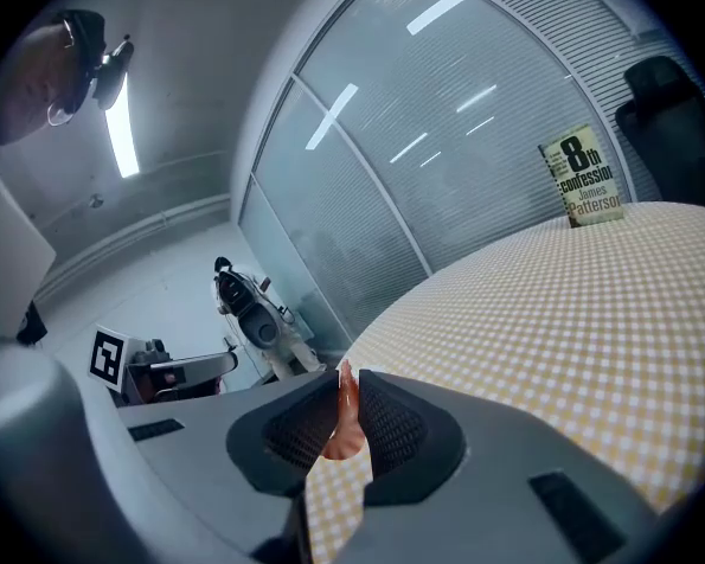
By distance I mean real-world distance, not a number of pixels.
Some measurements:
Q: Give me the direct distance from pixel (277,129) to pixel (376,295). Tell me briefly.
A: As the crow flies, pixel (277,129) to pixel (376,295) is 1.577 meters.
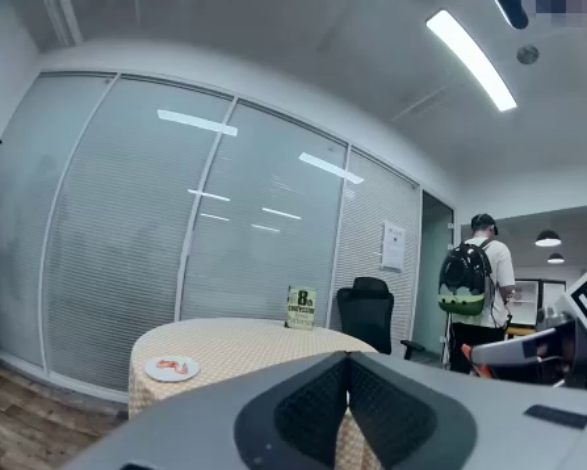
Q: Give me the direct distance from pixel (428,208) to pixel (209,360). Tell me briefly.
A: As the crow flies, pixel (428,208) to pixel (209,360) is 2.954 meters.
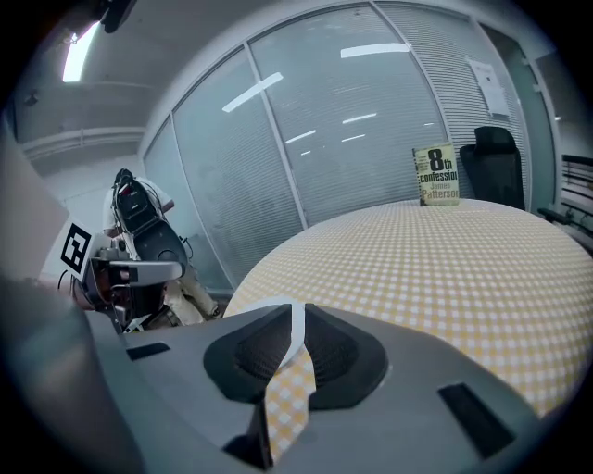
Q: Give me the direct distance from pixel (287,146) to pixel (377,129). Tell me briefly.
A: As the crow flies, pixel (287,146) to pixel (377,129) is 0.571 meters.
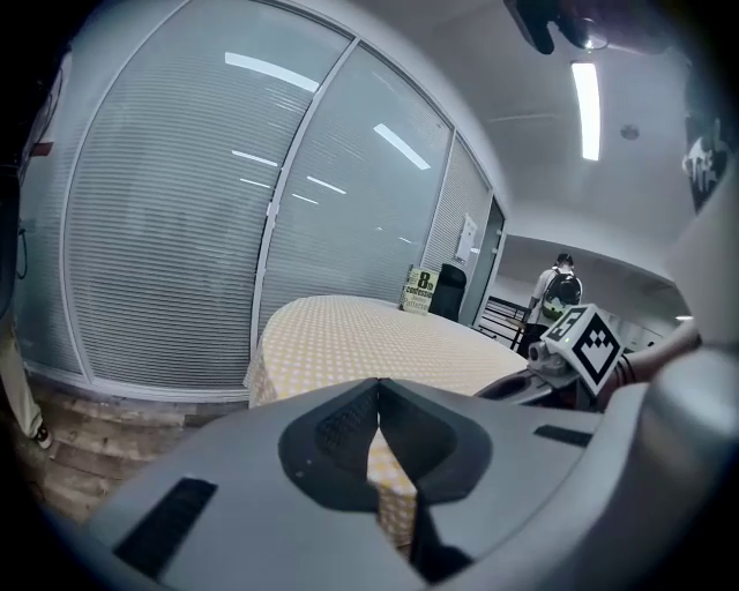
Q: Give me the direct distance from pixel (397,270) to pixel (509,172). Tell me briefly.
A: As the crow flies, pixel (397,270) to pixel (509,172) is 2.863 meters.
